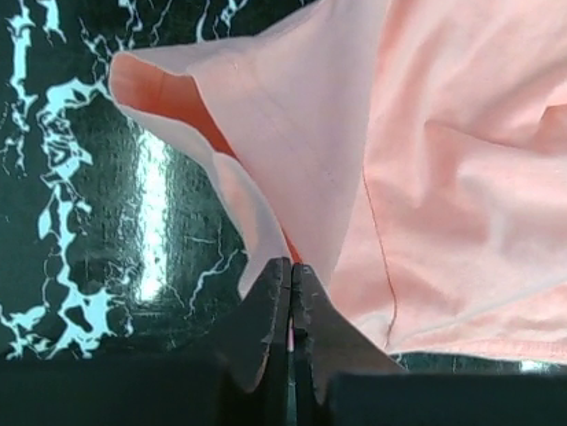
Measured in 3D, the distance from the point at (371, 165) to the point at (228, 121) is 3.3in.
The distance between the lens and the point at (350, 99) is 9.1in.
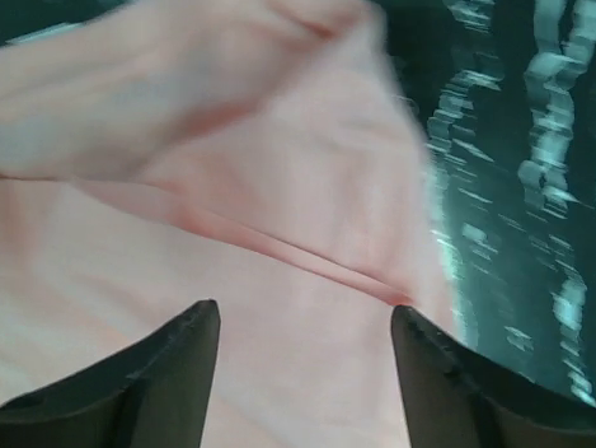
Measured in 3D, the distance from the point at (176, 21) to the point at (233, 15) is 1.0in.
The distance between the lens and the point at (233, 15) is 8.6in.
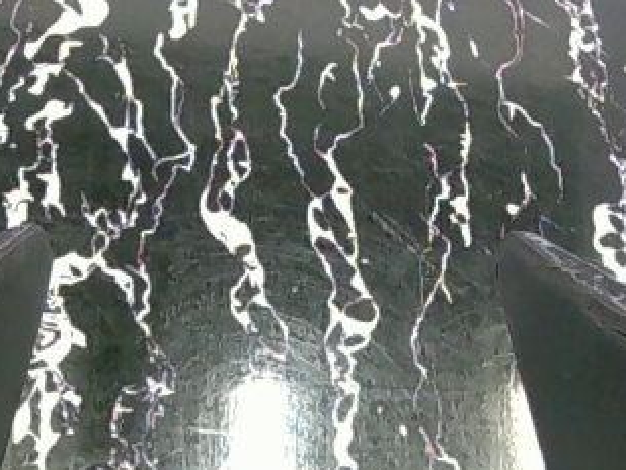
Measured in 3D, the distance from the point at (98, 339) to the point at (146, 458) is 2.2in.
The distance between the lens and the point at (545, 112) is 17.9in.
